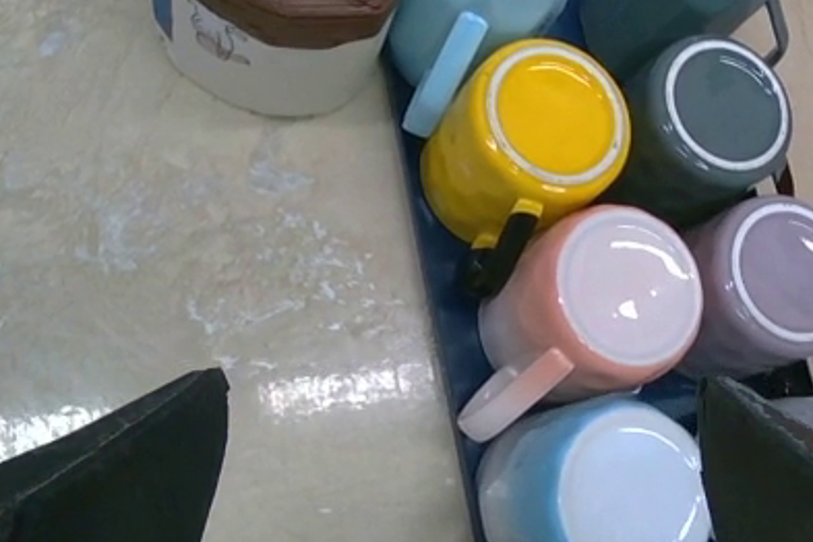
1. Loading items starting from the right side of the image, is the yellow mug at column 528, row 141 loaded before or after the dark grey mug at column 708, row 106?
after
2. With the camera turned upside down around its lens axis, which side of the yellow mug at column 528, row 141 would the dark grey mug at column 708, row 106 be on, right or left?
left
